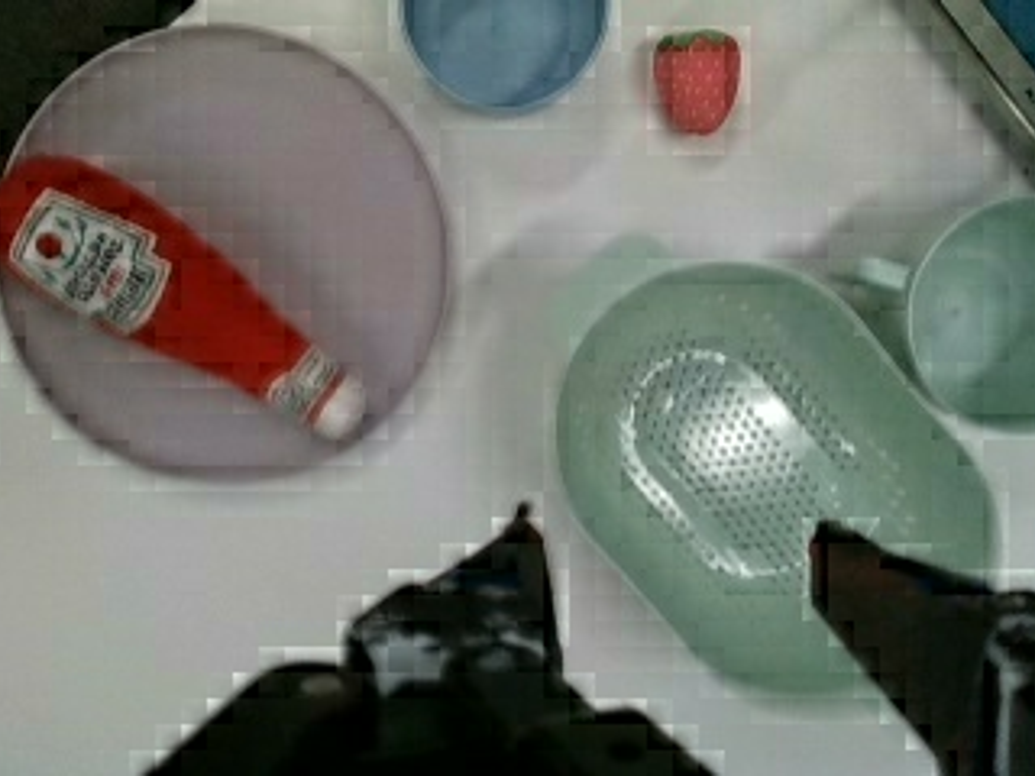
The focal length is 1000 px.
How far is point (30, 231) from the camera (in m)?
0.49
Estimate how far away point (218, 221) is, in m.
0.55
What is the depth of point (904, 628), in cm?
15.0
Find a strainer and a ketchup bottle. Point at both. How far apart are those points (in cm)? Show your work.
Strainer: at (764, 470), depth: about 54.0 cm
Ketchup bottle: at (166, 292), depth: about 50.5 cm
Gap in the image plane: about 32.5 cm
Depth gap = 54.0 - 50.5 = 3.5 cm
Total distance = sqrt(gap in the image plane^2 + depth gap^2) = sqrt(32.5^2 + 3.5^2) = 32.7 cm
